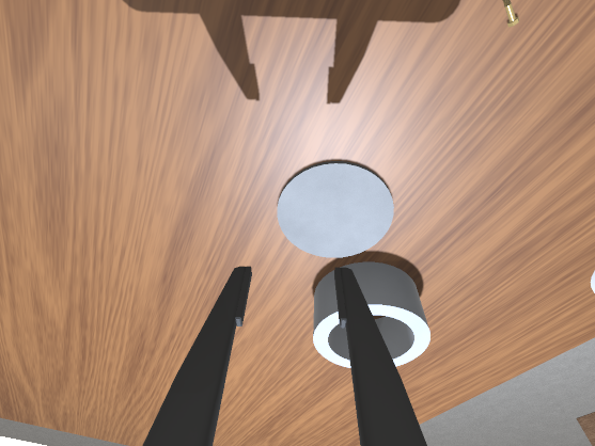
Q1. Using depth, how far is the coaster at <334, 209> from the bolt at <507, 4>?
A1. About 15.6 cm

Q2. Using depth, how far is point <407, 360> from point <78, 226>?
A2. About 32.8 cm

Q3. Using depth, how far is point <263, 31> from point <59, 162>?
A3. About 18.8 cm

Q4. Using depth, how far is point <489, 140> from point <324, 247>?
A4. About 14.6 cm

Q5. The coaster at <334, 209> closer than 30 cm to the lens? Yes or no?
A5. Yes

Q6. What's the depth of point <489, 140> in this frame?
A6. About 20.6 cm

